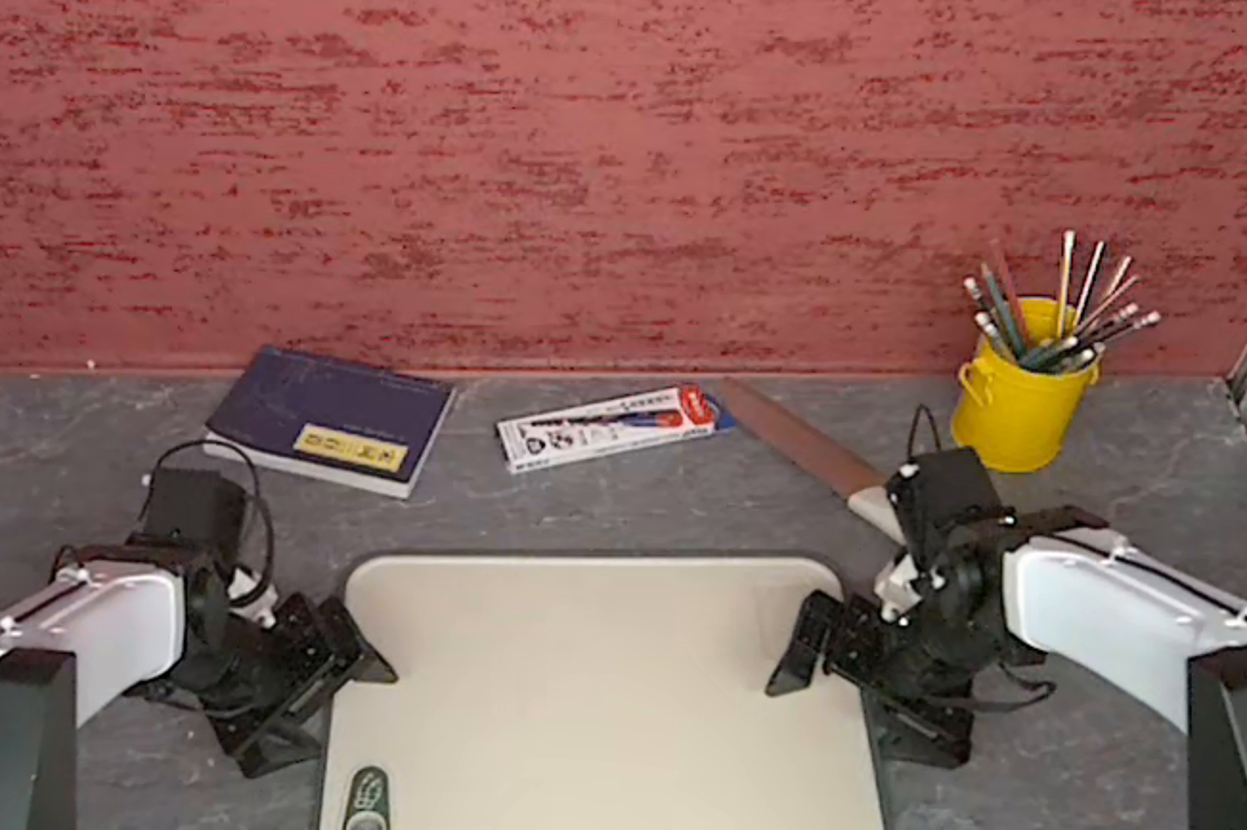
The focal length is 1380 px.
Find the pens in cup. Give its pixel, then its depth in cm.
(1085, 322), 111.3 cm
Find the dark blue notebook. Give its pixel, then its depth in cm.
(364, 429), 118.3 cm
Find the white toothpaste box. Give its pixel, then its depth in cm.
(542, 440), 117.3 cm
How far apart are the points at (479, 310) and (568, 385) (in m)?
0.103
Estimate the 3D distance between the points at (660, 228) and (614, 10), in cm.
20.7
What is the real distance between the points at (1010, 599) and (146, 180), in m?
0.743
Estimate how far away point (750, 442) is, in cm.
118.8
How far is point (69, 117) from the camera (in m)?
1.065
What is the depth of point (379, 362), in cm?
126.0
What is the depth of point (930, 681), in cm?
87.2
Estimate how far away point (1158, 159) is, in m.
1.094
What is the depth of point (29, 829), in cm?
53.1
